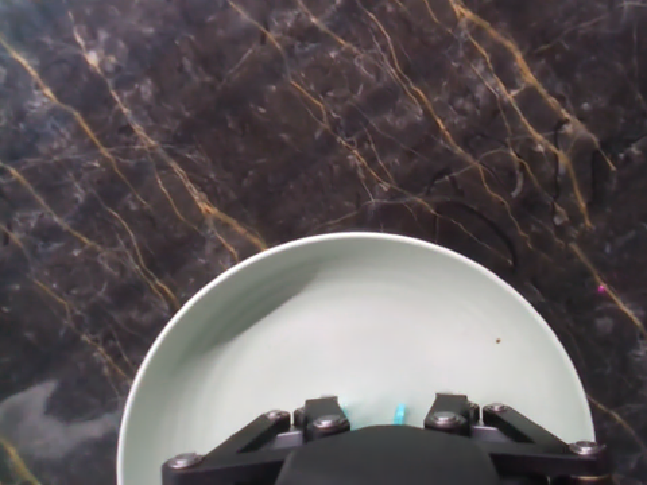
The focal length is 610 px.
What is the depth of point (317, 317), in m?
0.275
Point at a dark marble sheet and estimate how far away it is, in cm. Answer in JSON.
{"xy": [197, 130], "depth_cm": 27.5}
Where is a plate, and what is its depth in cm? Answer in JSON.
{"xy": [361, 317], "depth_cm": 27.6}
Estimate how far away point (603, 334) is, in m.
0.283
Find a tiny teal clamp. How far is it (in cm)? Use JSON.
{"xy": [401, 406], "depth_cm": 27.8}
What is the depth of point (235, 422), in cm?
27.5
